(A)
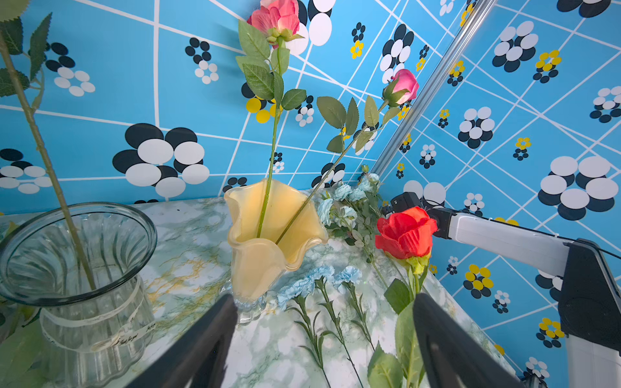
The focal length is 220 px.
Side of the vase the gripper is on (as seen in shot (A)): right
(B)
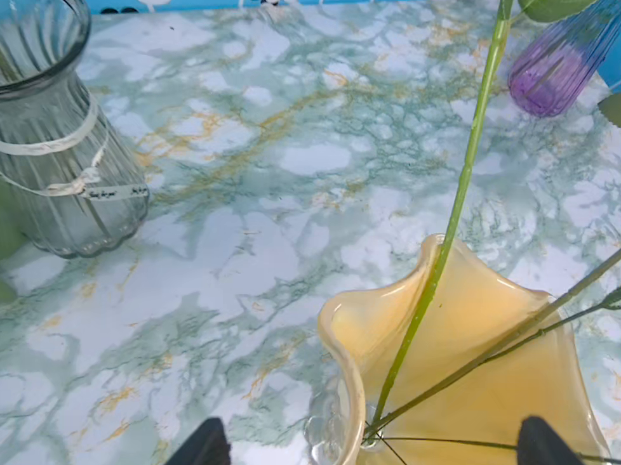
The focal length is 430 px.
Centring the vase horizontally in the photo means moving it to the right.
